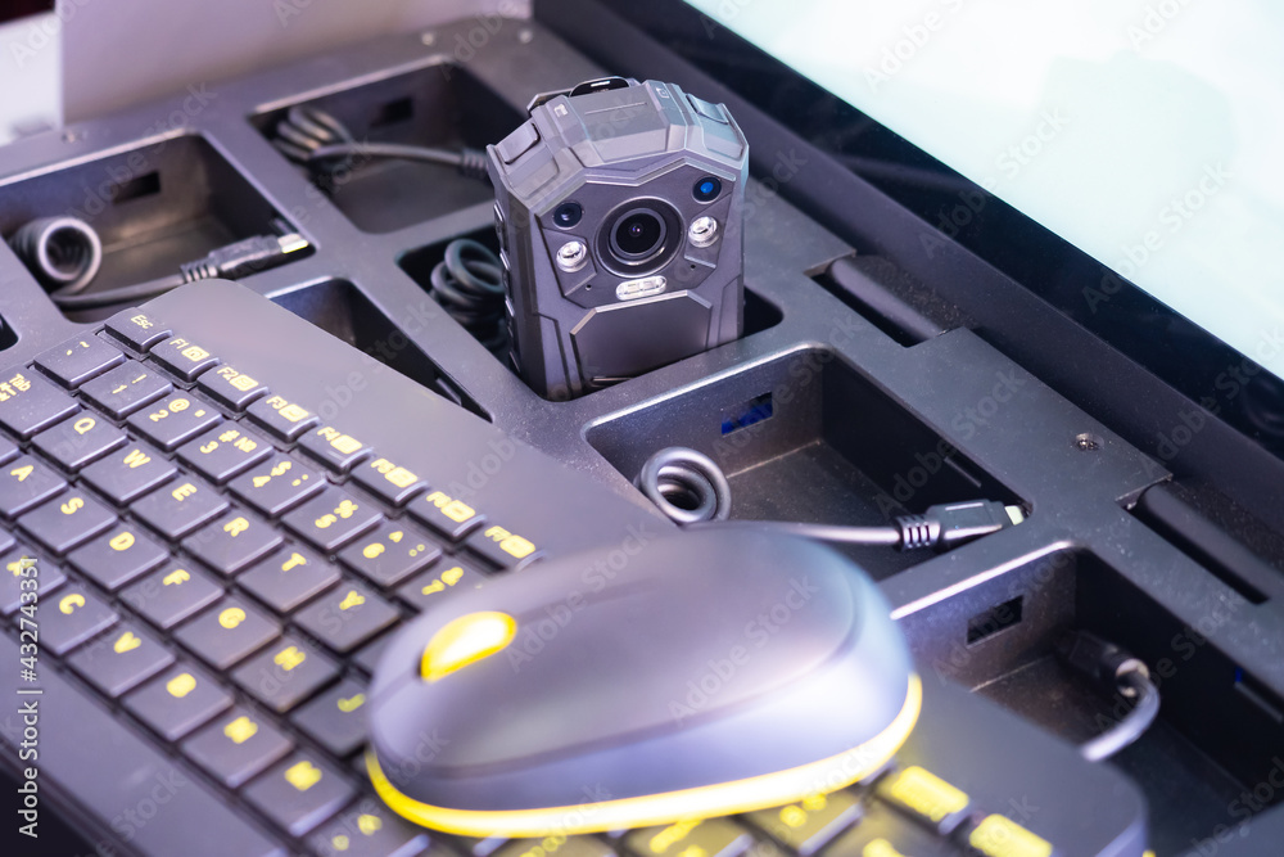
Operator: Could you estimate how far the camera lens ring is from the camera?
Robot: 49.5 cm
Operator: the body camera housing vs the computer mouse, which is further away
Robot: the body camera housing
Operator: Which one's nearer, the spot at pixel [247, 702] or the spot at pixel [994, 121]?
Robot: the spot at pixel [247, 702]
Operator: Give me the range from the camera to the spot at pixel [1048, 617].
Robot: 46.7 cm
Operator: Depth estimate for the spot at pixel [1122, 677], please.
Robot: 44.6 cm
